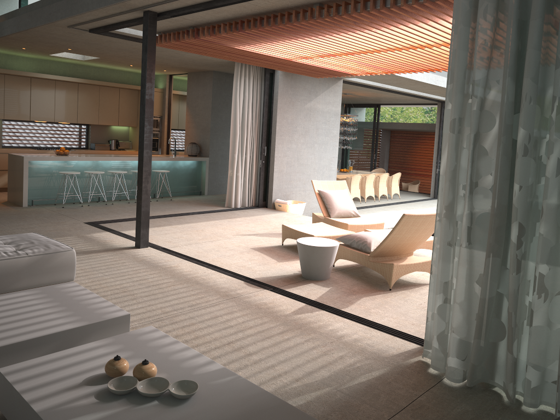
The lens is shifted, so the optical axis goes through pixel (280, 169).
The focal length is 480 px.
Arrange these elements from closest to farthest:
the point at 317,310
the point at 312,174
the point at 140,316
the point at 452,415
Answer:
the point at 452,415 < the point at 140,316 < the point at 317,310 < the point at 312,174

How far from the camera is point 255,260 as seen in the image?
5.91 metres

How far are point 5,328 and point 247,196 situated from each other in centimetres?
715

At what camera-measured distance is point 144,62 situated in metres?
5.96

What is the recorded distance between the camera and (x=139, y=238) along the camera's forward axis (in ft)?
20.0

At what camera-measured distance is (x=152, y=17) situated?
5930 mm

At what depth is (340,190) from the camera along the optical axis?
8.25 m

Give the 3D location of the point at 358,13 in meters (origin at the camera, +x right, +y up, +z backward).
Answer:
(0.79, 1.57, -4.87)

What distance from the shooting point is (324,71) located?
901cm

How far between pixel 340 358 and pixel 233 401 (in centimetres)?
126

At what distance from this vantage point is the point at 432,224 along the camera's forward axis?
5.19 m

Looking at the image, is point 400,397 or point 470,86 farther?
point 470,86

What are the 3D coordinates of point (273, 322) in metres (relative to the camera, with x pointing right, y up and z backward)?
(-0.06, -1.25, -3.94)

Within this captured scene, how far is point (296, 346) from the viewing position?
138 inches

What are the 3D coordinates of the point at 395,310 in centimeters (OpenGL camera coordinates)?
(106, -130, -443)

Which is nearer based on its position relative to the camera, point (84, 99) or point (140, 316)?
point (140, 316)

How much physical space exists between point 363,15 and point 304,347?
10.7 ft

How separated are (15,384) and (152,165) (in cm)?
846

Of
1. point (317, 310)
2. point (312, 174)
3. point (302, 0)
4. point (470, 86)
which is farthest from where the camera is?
point (312, 174)

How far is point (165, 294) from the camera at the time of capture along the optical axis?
446 cm

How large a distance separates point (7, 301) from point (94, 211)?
5309mm

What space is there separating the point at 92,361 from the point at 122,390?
1.19 ft

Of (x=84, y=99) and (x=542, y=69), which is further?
(x=84, y=99)
